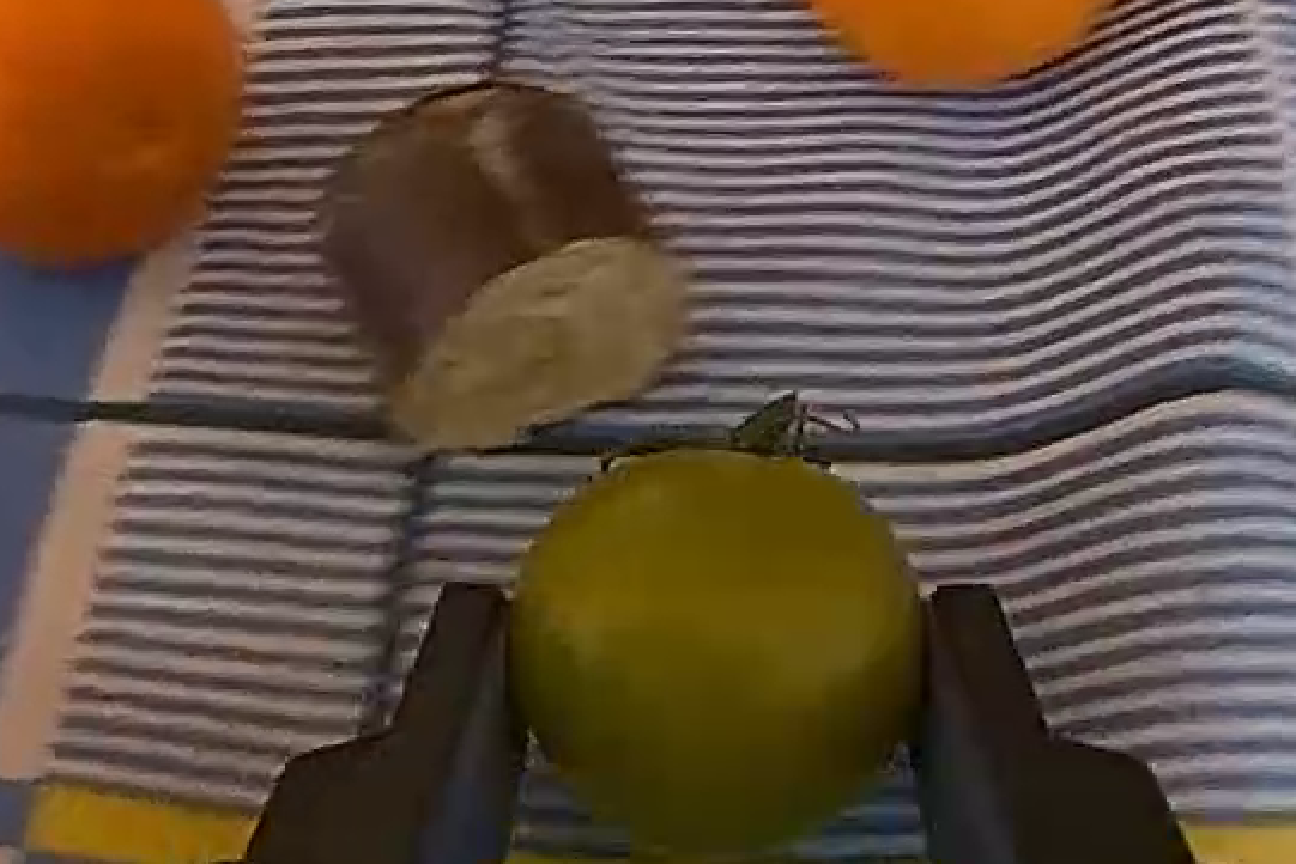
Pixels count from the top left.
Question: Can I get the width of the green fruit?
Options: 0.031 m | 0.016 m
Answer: 0.031 m

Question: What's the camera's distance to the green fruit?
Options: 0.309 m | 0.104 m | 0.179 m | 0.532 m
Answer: 0.104 m

